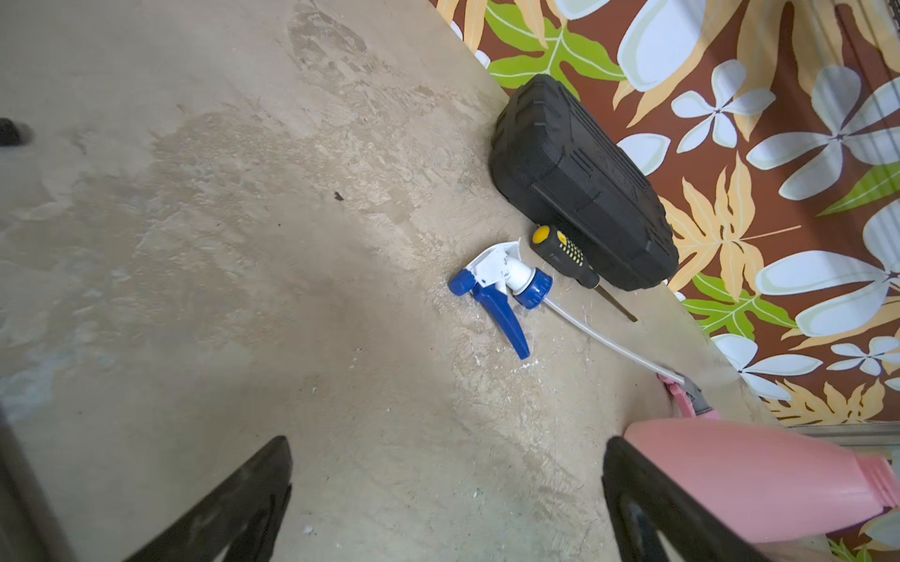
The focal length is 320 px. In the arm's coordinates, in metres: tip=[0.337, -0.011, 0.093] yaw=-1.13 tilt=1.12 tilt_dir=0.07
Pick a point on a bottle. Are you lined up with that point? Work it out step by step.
Bottle: pixel (785, 486)
Where the gripper would land if lowered vertically: (349, 463)
Error right in the picture ≈ 0.253 m
Error up in the picture ≈ -0.012 m
Picture right, in the arm's axes = (cos(yaw), sin(yaw)) = (cos(-1.13), sin(-1.13)) = (0.427, -0.904)
Picture up, in the arm's axes = (-sin(yaw), cos(yaw)) = (0.904, 0.427)
Move = error right × picture right + error up × picture up = 0.253 × (0.427, -0.904) + (-0.012) × (0.904, 0.427) = (0.097, -0.234) m
New position = tip + move = (0.337, -0.011) + (0.097, -0.234) = (0.434, -0.245) m
Length of the move = √(0.097² + (-0.234)²) = 0.253 m
Lined up (within 0.02 m)? 0.253 ≥ 0.02, so no
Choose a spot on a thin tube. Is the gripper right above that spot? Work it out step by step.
Thin tube: pixel (586, 329)
Where the gripper would land if lowered vertically: (349, 463)
Error right in the picture ≈ 0.221 m
Error up in the picture ≈ 0.112 m
Picture right, in the arm's axes = (cos(yaw), sin(yaw)) = (cos(-1.13), sin(-1.13)) = (0.427, -0.904)
Picture up, in the arm's axes = (-sin(yaw), cos(yaw)) = (0.904, 0.427)
Move = error right × picture right + error up × picture up = 0.221 × (0.427, -0.904) + 0.112 × (0.904, 0.427) = (0.196, -0.152) m
New position = tip + move = (0.337, -0.011) + (0.196, -0.152) = (0.533, -0.163) m
Length of the move = √(0.196² + (-0.152)²) = 0.248 m
Lined up (within 0.02 m)? 0.248 ≥ 0.02, so no
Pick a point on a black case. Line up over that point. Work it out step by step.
Black case: pixel (560, 170)
Where the gripper would land if lowered vertically: (349, 463)
Error right in the picture ≈ 0.128 m
Error up in the picture ≈ 0.207 m
Picture right, in the arm's axes = (cos(yaw), sin(yaw)) = (cos(-1.13), sin(-1.13)) = (0.427, -0.904)
Picture up, in the arm's axes = (-sin(yaw), cos(yaw)) = (0.904, 0.427)
Move = error right × picture right + error up × picture up = 0.128 × (0.427, -0.904) + 0.207 × (0.904, 0.427) = (0.242, -0.027) m
New position = tip + move = (0.337, -0.011) + (0.242, -0.027) = (0.579, -0.038) m
Length of the move = √(0.242² + (-0.027)²) = 0.244 m
Lined up to begin with (within 0.02 m)? 0.244 ≥ 0.02, so no
